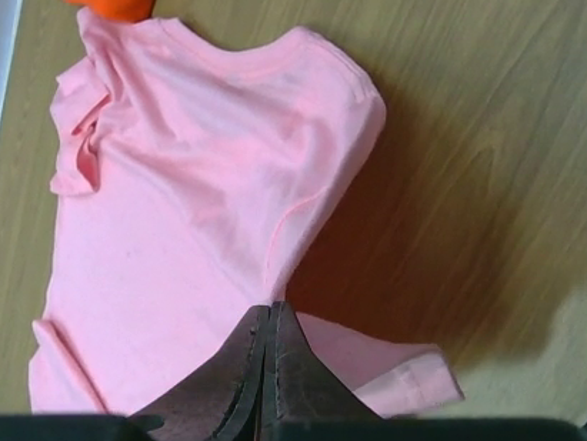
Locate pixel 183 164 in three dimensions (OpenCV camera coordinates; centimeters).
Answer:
(-9.1, -4.6, 47.2)

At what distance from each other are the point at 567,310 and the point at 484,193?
0.07 metres

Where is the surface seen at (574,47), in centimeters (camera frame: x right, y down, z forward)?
(13.4, -8.2, 27.2)

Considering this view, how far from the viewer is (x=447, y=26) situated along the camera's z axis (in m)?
0.32

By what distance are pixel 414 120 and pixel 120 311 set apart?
0.35 meters

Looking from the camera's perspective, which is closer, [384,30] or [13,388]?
[384,30]

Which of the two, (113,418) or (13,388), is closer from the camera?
(113,418)

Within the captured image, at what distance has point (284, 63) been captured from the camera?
39.2 cm

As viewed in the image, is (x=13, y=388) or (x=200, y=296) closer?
(x=200, y=296)

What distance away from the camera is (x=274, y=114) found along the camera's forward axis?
39.5 centimetres

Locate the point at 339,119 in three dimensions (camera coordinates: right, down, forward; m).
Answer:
(0.028, -0.062, 0.349)

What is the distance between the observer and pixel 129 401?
0.54 m

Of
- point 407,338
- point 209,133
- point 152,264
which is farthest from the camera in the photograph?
point 152,264

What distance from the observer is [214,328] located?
44.9 cm

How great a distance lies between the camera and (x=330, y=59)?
356mm

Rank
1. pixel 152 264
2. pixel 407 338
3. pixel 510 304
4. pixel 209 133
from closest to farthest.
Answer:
pixel 510 304
pixel 407 338
pixel 209 133
pixel 152 264

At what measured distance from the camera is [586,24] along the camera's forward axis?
26.8 cm

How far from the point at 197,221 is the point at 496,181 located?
0.24m

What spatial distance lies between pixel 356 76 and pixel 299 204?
0.279 feet

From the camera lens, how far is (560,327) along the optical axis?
0.910ft

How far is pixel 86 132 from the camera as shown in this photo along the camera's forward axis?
0.54 meters
